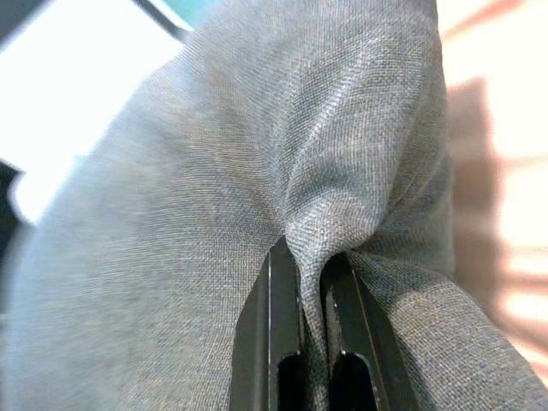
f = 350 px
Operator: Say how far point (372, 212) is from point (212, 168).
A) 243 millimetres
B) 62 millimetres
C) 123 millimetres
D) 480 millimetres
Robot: B) 62 millimetres
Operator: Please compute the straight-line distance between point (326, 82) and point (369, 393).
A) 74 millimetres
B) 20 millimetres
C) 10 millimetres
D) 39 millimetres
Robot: A) 74 millimetres
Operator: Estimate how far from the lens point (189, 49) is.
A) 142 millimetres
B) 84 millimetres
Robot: A) 142 millimetres
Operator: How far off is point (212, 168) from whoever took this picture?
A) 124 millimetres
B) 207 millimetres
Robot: A) 124 millimetres
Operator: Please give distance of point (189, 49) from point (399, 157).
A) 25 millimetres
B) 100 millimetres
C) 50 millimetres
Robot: B) 100 millimetres
